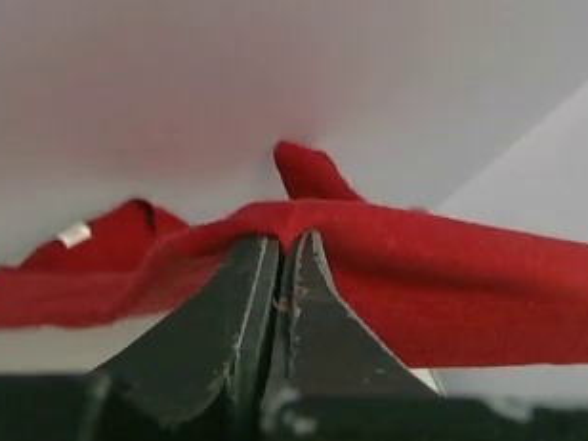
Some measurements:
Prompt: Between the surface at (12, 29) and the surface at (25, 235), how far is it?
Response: 11.6 inches

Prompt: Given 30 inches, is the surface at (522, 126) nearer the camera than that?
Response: no

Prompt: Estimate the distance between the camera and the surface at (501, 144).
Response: 40.7 inches

